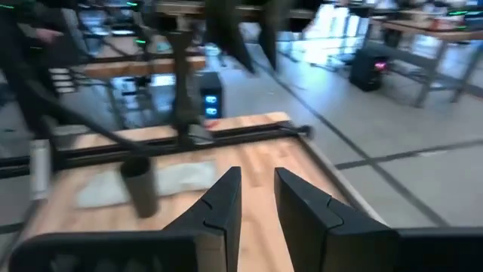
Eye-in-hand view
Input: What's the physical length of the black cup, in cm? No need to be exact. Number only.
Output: 14
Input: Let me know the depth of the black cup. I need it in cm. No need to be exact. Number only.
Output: 50
